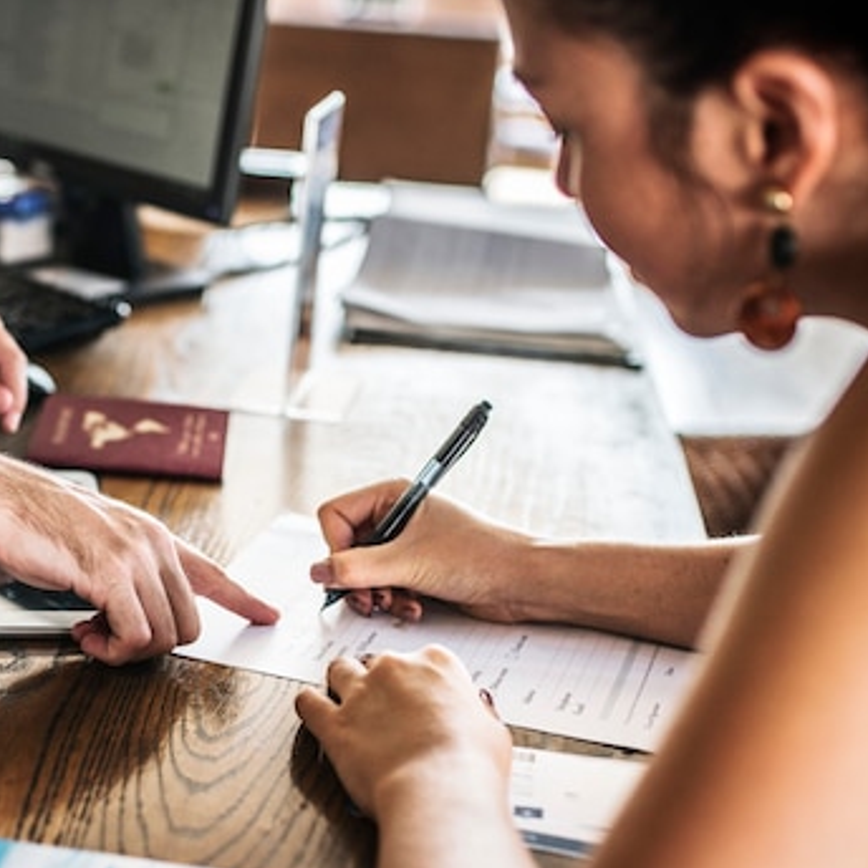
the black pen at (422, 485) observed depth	1.4 m.
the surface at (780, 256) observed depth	1.0 m.
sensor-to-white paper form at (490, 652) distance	1.3 m.
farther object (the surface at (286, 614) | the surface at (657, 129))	The surface at (286, 614).
